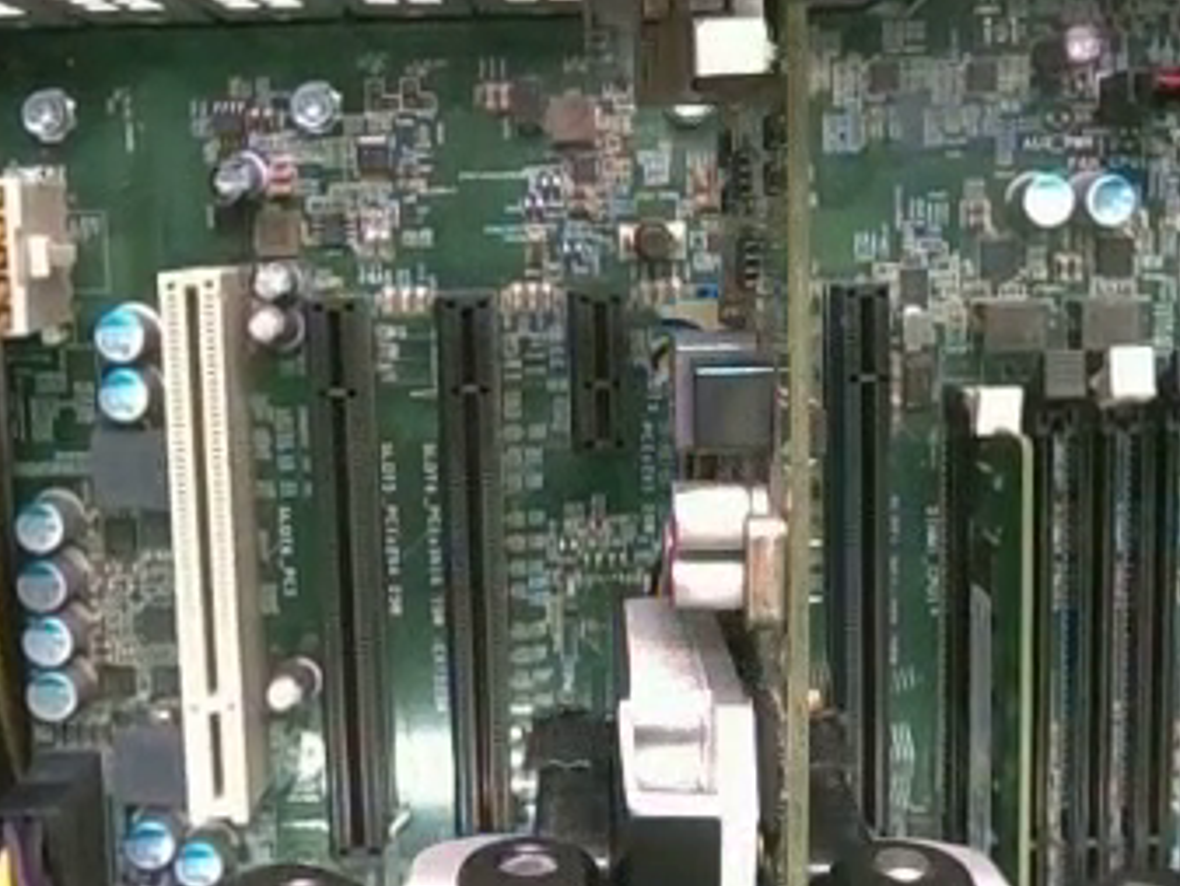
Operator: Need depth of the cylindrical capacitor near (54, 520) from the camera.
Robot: Around 0.214 m
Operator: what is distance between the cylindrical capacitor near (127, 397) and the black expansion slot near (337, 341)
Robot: Around 0.034 m
